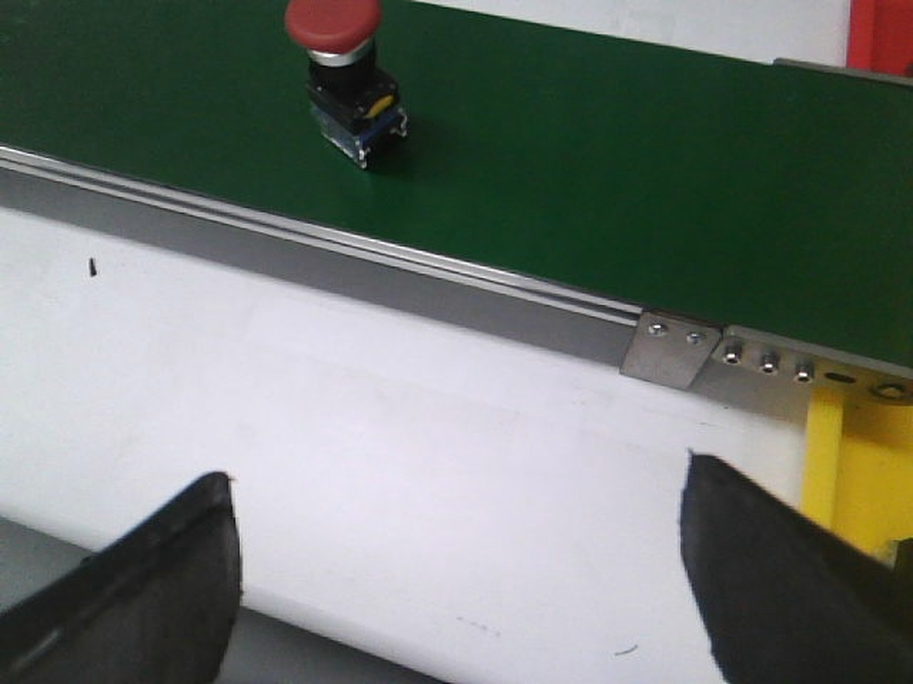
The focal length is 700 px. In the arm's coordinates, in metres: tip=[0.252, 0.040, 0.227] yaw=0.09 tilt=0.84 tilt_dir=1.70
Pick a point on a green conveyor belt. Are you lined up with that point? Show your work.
Green conveyor belt: at (723, 191)
Going straight down, the gripper lands at: (496, 627)
Offset right in the picture ≈ 0.111 m
Offset up in the picture ≈ 0.173 m
Picture right, in the arm's axes = (cos(yaw), sin(yaw)) = (cos(0.09), sin(0.09)) = (0.996, 0.090)
Picture up, in the arm's axes = (-sin(yaw), cos(yaw)) = (-0.090, 0.996)
Move = offset right × picture right + offset up × picture up = 0.111 × (0.996, 0.090) + 0.173 × (-0.090, 0.996) = (0.095, 0.182) m
Target = tip + move = (0.252, 0.040) + (0.095, 0.182) = (0.347, 0.222) m
Length of the move = √(0.095² + 0.182²) = 0.205 m
Lined up (within 0.02 m)? 0.205 ≥ 0.02, so no
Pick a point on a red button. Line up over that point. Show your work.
Red button: at (334, 27)
Going straight down, the gripper lands at: (496, 627)
Offset right in the picture ≈ -0.050 m
Offset up in the picture ≈ 0.203 m
Picture right, in the arm's axes = (cos(yaw), sin(yaw)) = (cos(0.09), sin(0.09)) = (0.996, 0.090)
Picture up, in the arm's axes = (-sin(yaw), cos(yaw)) = (-0.090, 0.996)
Move = offset right × picture right + offset up × picture up = -0.050 × (0.996, 0.090) + 0.203 × (-0.090, 0.996) = (-0.068, 0.198) m
Target = tip + move = (0.252, 0.040) + (-0.068, 0.198) = (0.184, 0.238) m
Length of the move = √((-0.068)² + 0.198²) = 0.209 m
Lined up before moving (within 0.02 m)? 0.209 ≥ 0.02, so no
